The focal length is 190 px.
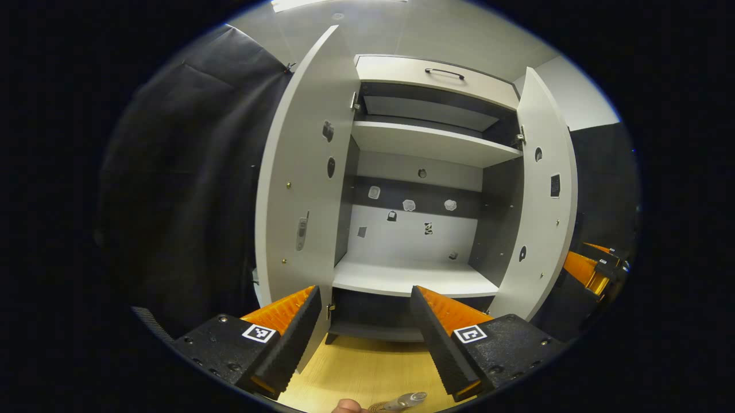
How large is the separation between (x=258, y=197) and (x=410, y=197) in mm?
556

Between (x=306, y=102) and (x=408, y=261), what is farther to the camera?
(x=408, y=261)

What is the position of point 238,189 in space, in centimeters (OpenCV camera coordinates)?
(-46.0, -8.1, 53.7)

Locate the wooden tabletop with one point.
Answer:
(367, 372)

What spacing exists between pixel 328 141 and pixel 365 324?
1.771 ft

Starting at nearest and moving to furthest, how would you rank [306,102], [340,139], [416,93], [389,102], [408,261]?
[306,102] → [340,139] → [416,93] → [389,102] → [408,261]

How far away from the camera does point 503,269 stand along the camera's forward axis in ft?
1.20

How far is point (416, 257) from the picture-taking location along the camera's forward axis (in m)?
0.65

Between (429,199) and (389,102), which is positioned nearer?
(389,102)

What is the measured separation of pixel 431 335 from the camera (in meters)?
0.08

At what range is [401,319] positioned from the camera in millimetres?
473

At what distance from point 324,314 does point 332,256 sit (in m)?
0.17

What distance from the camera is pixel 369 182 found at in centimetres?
65.8

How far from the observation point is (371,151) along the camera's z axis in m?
0.64

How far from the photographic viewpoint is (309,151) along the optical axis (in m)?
0.21

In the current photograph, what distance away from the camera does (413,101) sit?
0.48 metres

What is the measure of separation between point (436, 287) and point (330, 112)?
0.49 metres

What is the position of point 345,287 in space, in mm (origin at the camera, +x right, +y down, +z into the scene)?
(-50, 207, 394)

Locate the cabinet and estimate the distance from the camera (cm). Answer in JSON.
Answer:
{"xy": [414, 229], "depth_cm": 64.2}
